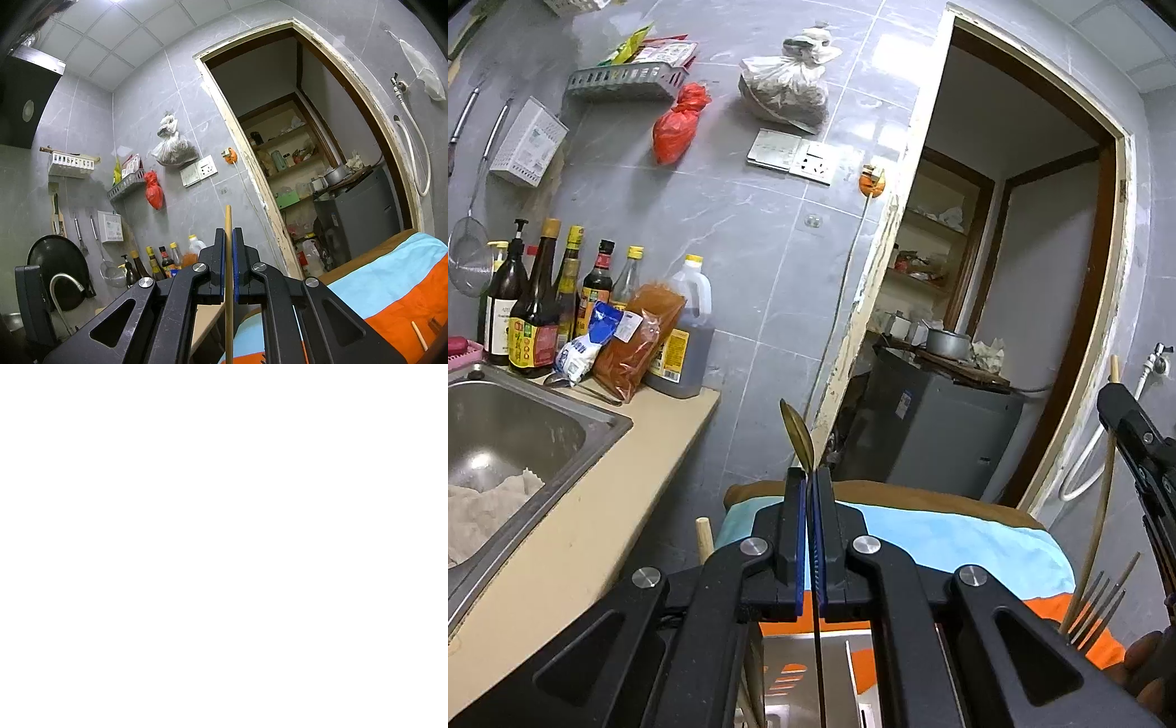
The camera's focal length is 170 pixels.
Q1. delta depth the point at column 79, row 179 vs the point at column 99, row 292? Measure in metres.
A1. 0.152 metres

Q2. Could you check which is nearer to the camera, the open doorway @ column 322, row 168 or the wooden chopstick @ column 228, row 221?
A2. the wooden chopstick

Q3. Work out how far the point at column 225, row 123 is from the camera's viewpoint. Measure in metres.
A3. 0.747 metres

Q4. I need to know which of the point at column 263, row 99 and the point at column 320, row 104 is farther from the camera.
A4. the point at column 263, row 99

Q5. which is nearer, the point at column 169, row 267 or the point at column 277, row 166
A5. the point at column 169, row 267

Q6. Q: distance between the open doorway @ column 322, row 168 and the wooden chopstick @ column 228, row 221? Measure in metres.
A6. 2.065 metres

